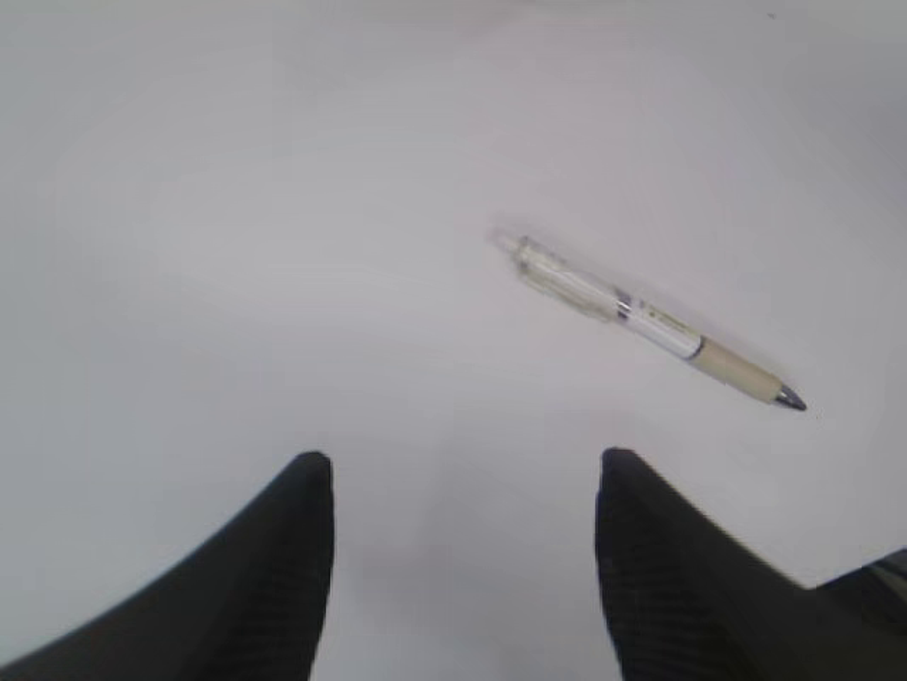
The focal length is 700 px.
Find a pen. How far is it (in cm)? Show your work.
Pixel: (543, 270)
Endpoints: (497, 243), (801, 410)
Apparent size = √((801 − 497)² + (410 − 243)²) = 347 px
Real size ≈ 14.3 cm
Depth = focal length × real size ÷ apparent size = 700 × 14.3 ÷ 347 = 28.8 cm
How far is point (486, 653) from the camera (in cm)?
27.8
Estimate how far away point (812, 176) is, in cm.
29.8
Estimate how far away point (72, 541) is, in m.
0.260
